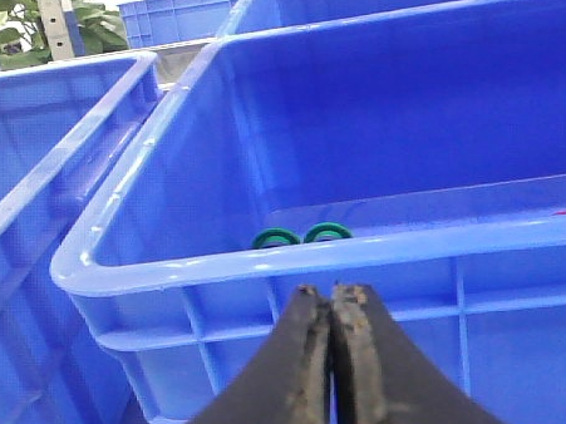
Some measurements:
<question>Say the depth of the spot at column 180, row 109.
A. 0.63m
B. 0.36m
C. 1.08m
D. 0.21m</question>
<answer>B. 0.36m</answer>
<question>Find the depth of the spot at column 323, row 108.
A. 0.30m
B. 0.17m
C. 0.50m
D. 0.86m</question>
<answer>C. 0.50m</answer>
<question>When you look at this photo, can you tell me which of the two, the spot at column 128, row 319 or the spot at column 561, row 10, is positioned farther away from the camera that took it?
A. the spot at column 561, row 10
B. the spot at column 128, row 319</question>
<answer>A. the spot at column 561, row 10</answer>
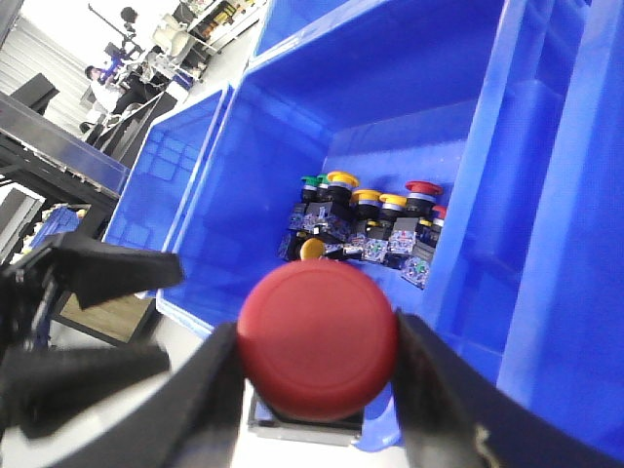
<question>Say the depth of the spot at column 535, row 84.
A. 0.27m
B. 0.54m
C. 1.08m
D. 0.14m</question>
<answer>A. 0.27m</answer>
<question>Find the depth of the spot at column 503, row 406.
A. 0.13m
B. 0.22m
C. 0.08m
D. 0.04m</question>
<answer>C. 0.08m</answer>
<question>When you look at this photo, can you tell me which of the two, the spot at column 362, row 407 or the spot at column 293, row 77, is positioned farther away from the camera that took it?
A. the spot at column 293, row 77
B. the spot at column 362, row 407</question>
<answer>A. the spot at column 293, row 77</answer>
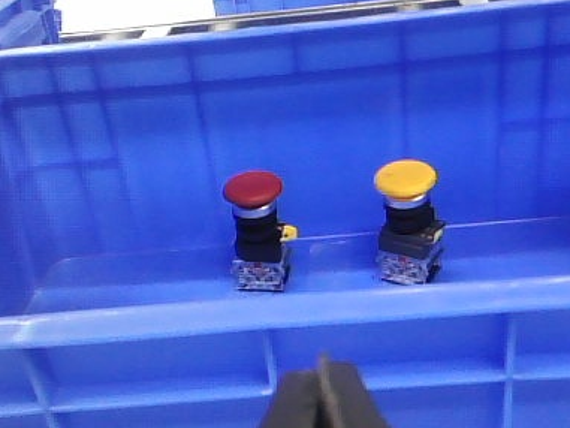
<question>Say the depth of the spot at column 39, row 184.
A. 1.09m
B. 0.53m</question>
<answer>B. 0.53m</answer>
<question>Find the depth of the spot at column 543, row 47.
A. 0.48m
B. 0.96m</question>
<answer>A. 0.48m</answer>
<question>When you look at this photo, can you tell me which of the two, the spot at column 329, row 105 or the spot at column 11, row 416, is positioned farther away from the camera that took it?
A. the spot at column 329, row 105
B. the spot at column 11, row 416</question>
<answer>A. the spot at column 329, row 105</answer>
